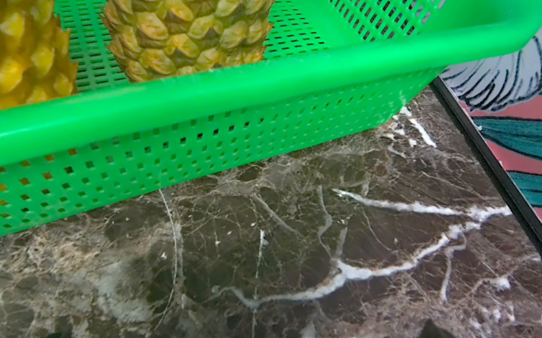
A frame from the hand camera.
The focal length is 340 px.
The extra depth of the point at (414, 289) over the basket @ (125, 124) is 10 cm.
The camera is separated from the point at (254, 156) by 19 cm.
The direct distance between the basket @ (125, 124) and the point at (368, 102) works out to 13 cm.
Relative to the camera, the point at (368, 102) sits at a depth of 18 cm.
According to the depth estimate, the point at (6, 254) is 15 cm from the camera.
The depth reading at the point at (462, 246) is 22 cm.
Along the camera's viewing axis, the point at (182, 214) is 19 cm out.
